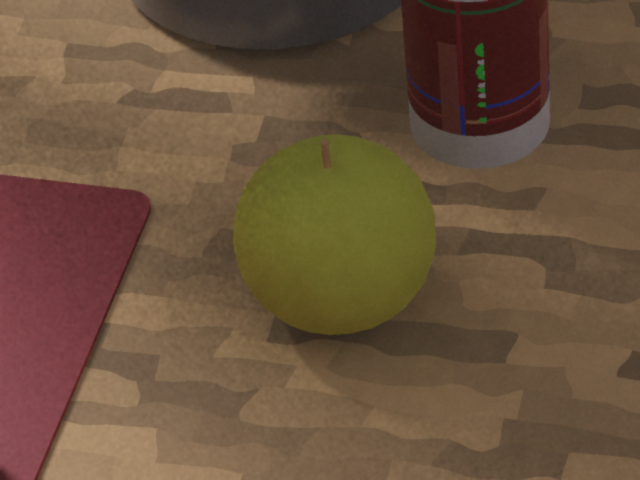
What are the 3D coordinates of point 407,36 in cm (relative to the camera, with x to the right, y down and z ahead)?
(2.9, -6.8, 78.2)

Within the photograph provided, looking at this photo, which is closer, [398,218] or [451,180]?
[398,218]

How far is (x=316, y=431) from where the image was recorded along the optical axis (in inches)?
28.50

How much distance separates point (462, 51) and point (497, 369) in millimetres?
106

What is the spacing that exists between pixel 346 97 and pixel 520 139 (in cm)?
7.1

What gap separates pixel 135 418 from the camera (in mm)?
734

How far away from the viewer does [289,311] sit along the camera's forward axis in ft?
2.384

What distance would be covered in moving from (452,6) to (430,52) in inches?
0.95

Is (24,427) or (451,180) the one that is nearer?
(24,427)

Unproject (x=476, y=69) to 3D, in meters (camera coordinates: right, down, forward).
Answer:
(0.051, -0.056, 0.771)

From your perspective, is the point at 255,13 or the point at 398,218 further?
the point at 255,13

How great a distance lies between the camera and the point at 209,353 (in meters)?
0.751

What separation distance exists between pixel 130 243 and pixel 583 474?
0.585 feet

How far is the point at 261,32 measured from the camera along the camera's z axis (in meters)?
0.845

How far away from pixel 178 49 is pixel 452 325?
173mm

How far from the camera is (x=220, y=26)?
847 mm

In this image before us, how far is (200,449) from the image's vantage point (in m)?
0.723

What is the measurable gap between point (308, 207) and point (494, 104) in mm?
98

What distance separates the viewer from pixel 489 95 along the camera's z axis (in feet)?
2.555

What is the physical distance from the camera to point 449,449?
2.344ft

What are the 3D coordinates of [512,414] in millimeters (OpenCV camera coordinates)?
(59, 54, 722)
